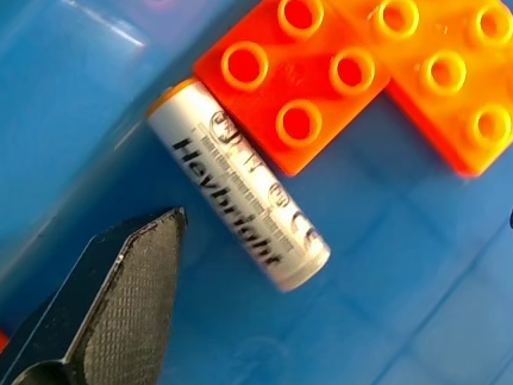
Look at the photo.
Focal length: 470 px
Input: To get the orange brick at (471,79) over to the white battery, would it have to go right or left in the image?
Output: left
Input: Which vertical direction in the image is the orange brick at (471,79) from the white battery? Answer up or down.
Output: up
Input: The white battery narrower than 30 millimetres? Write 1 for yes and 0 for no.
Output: 1
